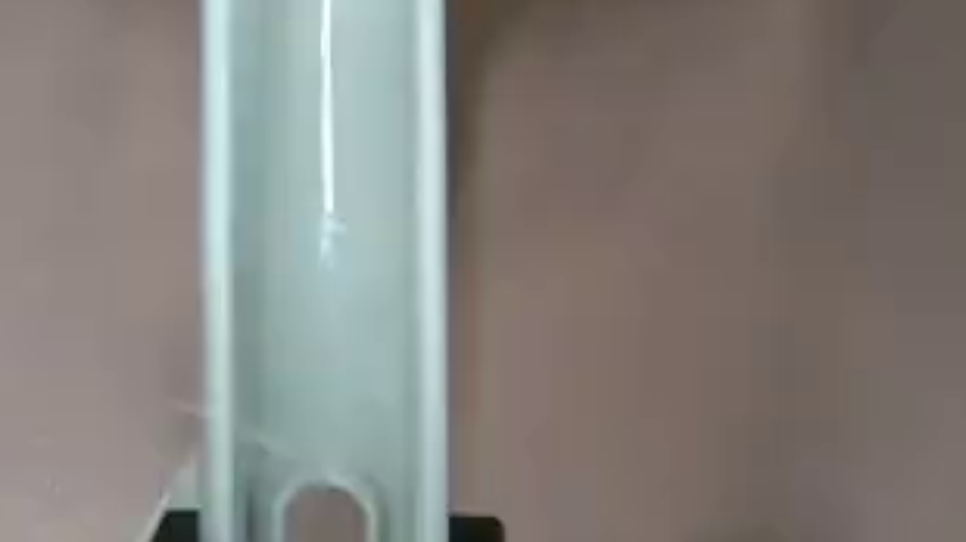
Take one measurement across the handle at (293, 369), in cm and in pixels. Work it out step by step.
True size ≈ 2.8 cm
Edge pixels: (210, 369), (444, 369)
Size in the image = 444 - 210 = 234 px
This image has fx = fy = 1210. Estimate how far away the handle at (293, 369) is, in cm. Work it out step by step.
Depth = focal length × true size / size in the image = 1210 × 2.8 / 234 = 14.5 cm
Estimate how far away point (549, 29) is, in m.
0.213
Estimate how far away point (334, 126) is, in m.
0.156
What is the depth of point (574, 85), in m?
0.215
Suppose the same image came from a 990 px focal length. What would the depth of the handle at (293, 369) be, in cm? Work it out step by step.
Depth = focal length × true size / size in the image = 990 × 2.8 / 234 = 11.8 cm
